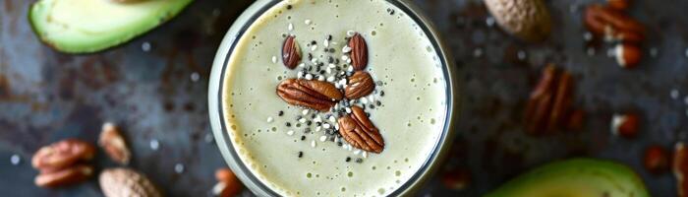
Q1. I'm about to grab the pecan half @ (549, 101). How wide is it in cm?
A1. 1.9 cm.

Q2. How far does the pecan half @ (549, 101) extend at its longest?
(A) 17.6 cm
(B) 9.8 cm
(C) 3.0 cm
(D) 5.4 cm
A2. C

